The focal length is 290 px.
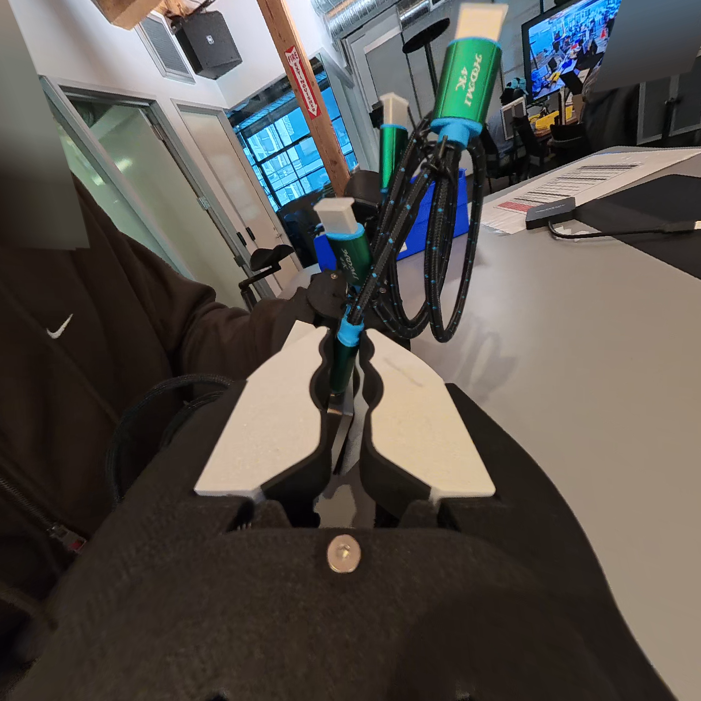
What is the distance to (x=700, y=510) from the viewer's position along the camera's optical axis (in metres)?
0.13

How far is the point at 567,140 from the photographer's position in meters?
1.86

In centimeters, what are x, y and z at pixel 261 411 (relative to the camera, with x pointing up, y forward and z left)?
(-1.7, 8.3, 2.5)

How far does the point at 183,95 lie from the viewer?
294.6cm

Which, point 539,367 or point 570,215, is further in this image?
point 570,215

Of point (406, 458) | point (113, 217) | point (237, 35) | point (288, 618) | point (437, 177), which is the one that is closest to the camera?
point (288, 618)

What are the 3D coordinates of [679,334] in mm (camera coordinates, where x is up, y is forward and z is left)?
(11, 206, -231)

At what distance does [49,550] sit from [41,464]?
77mm

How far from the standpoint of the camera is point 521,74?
4.92 metres

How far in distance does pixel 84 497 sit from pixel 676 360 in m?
0.50

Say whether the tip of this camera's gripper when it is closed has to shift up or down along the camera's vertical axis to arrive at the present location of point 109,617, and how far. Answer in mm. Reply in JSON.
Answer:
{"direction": "down", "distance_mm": 49}

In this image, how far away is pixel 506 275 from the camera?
1.198 feet

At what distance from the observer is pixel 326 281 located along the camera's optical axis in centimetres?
23.1

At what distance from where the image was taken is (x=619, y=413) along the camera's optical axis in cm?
18.1

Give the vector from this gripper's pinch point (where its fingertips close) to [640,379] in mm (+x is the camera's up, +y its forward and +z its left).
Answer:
(-27, 48, -190)

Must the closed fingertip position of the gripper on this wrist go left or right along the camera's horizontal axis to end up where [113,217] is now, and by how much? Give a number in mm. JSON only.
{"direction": "left", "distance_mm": 1825}

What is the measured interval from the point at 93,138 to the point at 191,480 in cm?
293.3

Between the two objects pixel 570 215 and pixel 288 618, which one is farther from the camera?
pixel 570 215

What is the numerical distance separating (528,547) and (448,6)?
7.04 metres

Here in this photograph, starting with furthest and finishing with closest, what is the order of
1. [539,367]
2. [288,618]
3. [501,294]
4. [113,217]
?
[113,217] > [501,294] > [539,367] > [288,618]

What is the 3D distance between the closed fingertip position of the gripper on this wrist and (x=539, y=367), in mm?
176

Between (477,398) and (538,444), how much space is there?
0.06 m

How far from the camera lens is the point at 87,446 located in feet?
0.95

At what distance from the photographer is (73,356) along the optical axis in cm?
28.5

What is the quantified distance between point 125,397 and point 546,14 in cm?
664.0

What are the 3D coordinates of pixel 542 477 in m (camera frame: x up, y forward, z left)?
(-0.029, 0.066, -0.043)
